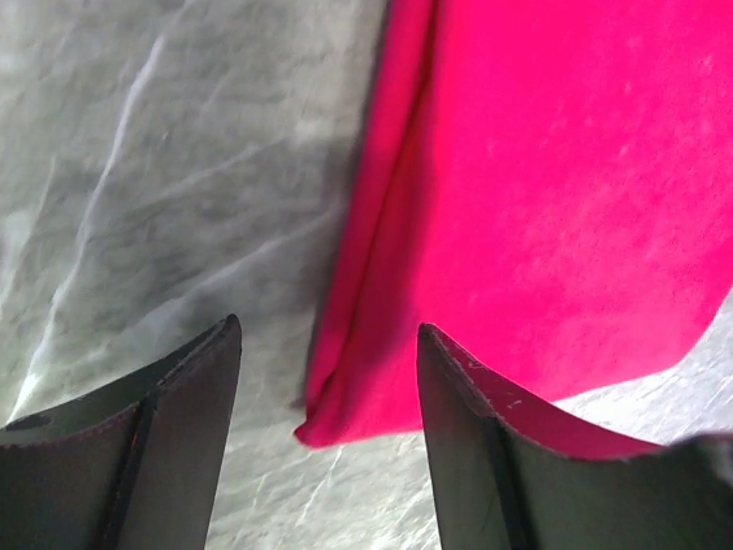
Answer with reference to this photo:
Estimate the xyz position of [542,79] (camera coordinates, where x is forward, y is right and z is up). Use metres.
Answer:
(0.155, 0.053, 0.059)

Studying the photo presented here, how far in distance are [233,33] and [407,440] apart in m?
0.186

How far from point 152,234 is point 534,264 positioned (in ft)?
0.433

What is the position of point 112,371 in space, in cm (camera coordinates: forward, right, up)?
(13.9, -7.1, -2.7)

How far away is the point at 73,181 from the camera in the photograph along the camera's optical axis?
11.3cm

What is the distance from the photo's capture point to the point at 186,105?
11.7cm

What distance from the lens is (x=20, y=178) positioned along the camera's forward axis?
0.351 ft

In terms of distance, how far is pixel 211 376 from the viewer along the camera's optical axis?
4.59 inches

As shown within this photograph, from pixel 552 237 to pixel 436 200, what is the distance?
6.6cm

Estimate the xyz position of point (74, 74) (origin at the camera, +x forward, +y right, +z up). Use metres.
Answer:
(0.103, -0.061, 0.042)

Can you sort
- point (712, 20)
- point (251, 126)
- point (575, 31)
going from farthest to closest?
point (712, 20) → point (575, 31) → point (251, 126)

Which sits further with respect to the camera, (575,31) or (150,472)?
(575,31)

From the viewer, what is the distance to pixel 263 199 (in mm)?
139

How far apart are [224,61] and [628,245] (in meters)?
0.180

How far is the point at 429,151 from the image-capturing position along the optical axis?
13.9cm

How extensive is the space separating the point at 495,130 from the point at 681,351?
208 millimetres

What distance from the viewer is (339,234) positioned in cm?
15.9

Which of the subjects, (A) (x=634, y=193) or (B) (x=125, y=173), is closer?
(B) (x=125, y=173)

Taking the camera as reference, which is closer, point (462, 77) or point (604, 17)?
point (462, 77)

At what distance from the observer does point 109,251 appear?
0.125 m

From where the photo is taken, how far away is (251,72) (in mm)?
121

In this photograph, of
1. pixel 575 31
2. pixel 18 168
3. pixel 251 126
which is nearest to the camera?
pixel 18 168

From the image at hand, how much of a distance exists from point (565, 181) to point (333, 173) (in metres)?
0.086
